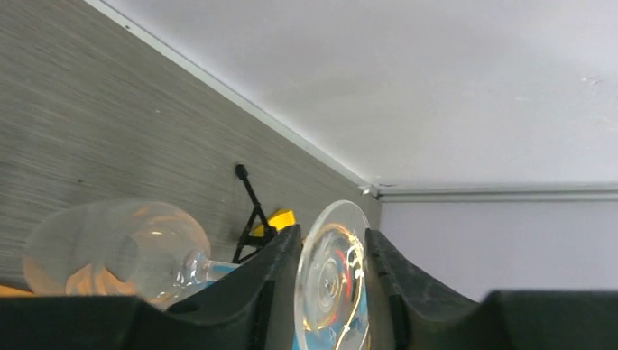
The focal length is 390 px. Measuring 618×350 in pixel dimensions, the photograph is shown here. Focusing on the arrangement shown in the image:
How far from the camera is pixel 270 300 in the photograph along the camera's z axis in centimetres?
8.0

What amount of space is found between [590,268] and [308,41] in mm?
738

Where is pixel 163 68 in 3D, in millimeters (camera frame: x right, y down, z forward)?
(-180, -133, 502)

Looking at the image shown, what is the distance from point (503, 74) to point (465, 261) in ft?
1.81

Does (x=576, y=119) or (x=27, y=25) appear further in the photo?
(x=576, y=119)

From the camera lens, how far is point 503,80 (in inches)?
19.01

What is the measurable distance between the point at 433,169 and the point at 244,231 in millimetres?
446

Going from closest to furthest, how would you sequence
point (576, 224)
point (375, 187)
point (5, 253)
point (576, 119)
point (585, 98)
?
point (5, 253)
point (585, 98)
point (576, 119)
point (576, 224)
point (375, 187)

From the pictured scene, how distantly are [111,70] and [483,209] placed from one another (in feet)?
2.67

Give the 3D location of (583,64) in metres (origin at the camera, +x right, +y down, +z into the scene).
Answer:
(0.318, -0.128, 0.428)

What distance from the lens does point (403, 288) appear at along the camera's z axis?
0.272 ft

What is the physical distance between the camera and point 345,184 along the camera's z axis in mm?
879

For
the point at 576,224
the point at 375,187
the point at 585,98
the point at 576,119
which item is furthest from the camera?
the point at 375,187

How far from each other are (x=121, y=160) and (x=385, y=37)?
1.080 ft

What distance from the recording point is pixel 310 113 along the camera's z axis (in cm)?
65.9

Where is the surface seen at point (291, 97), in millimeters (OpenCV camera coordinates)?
(-25, -120, 615)

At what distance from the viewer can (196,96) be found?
0.54 m

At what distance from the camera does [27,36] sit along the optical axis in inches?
15.08

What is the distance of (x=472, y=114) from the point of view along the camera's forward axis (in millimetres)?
575

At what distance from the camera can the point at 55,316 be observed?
35 millimetres

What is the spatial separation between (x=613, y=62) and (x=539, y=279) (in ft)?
1.78

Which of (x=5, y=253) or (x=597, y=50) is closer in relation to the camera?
(x=5, y=253)

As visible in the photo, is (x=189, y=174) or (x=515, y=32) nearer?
(x=515, y=32)
